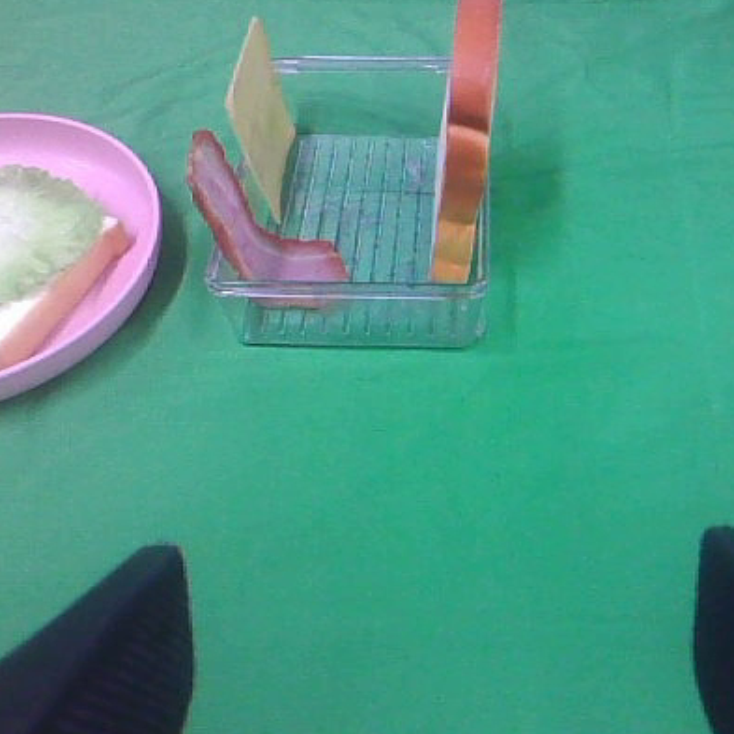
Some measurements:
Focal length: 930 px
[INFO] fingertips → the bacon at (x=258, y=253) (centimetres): 38.9
